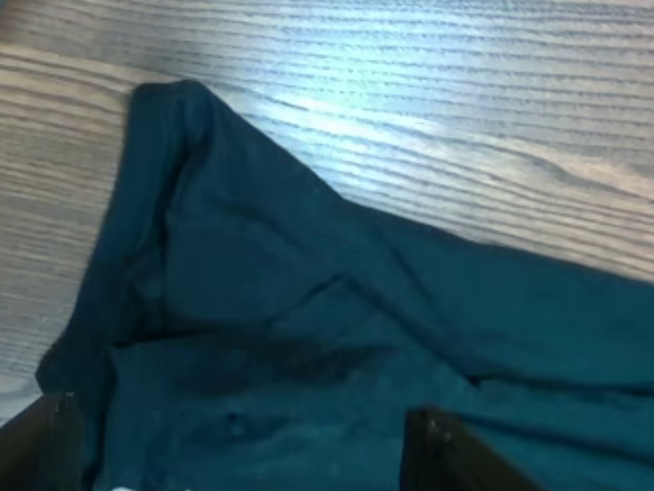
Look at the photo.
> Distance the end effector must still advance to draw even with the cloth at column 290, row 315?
18.3 cm.
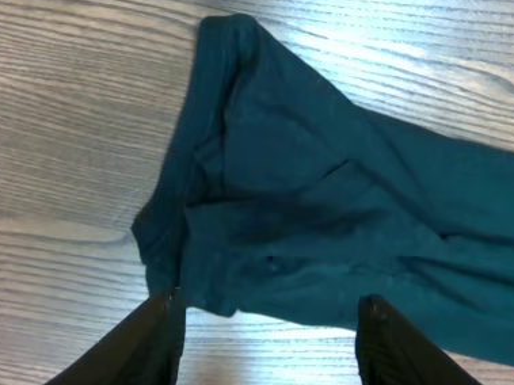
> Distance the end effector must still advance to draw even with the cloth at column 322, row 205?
18.7 cm.
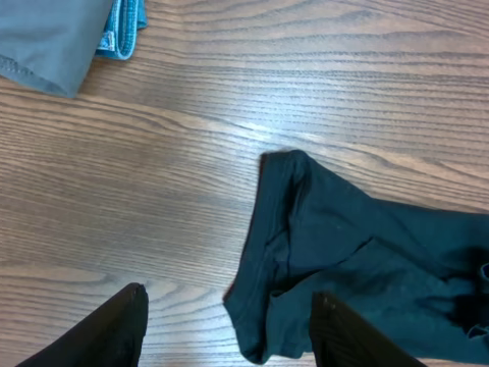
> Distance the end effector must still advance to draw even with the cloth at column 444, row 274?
18.8 cm.
